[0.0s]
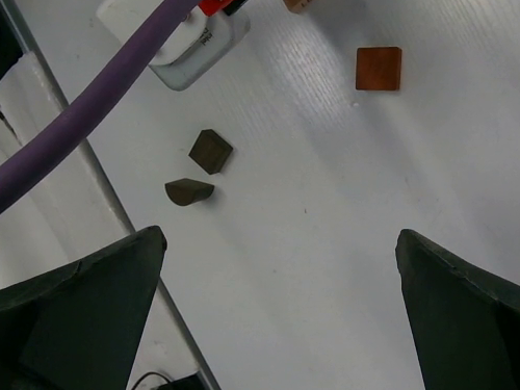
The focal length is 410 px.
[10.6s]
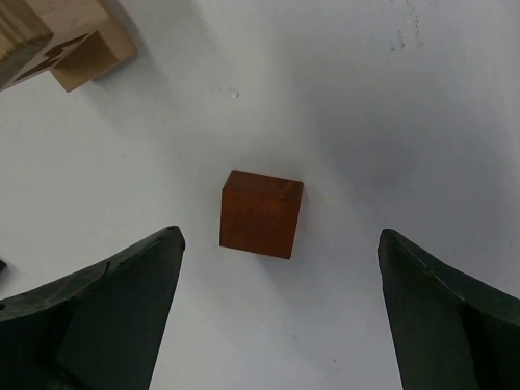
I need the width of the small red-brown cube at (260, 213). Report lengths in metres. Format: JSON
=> {"value_m": 0.030}
